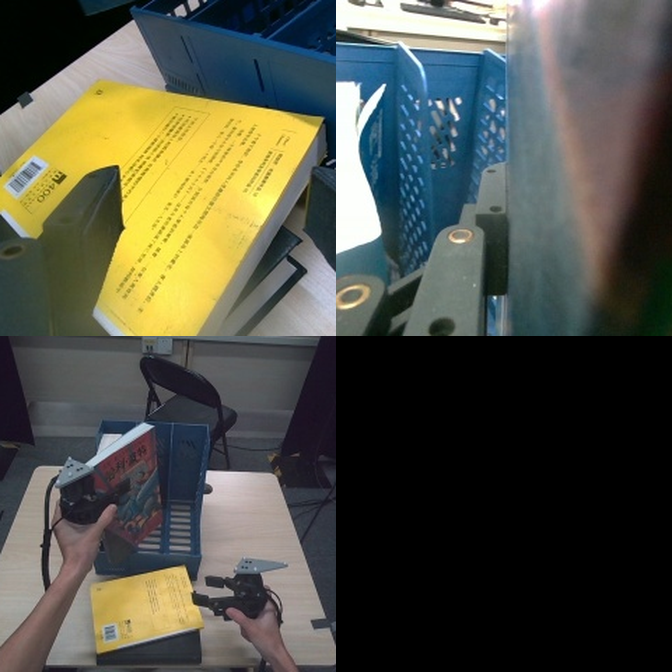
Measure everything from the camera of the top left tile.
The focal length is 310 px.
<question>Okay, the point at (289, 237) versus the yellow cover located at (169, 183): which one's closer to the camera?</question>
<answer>The point at (289, 237).</answer>
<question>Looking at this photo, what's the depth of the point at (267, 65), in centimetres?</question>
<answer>17.4 cm.</answer>
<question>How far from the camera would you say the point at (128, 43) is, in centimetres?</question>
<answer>48.6 cm.</answer>
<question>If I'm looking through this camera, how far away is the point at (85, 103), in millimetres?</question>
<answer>286 mm.</answer>
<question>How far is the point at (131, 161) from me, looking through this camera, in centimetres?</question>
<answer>21.2 cm.</answer>
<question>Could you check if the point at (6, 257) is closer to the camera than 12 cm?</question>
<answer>Yep.</answer>
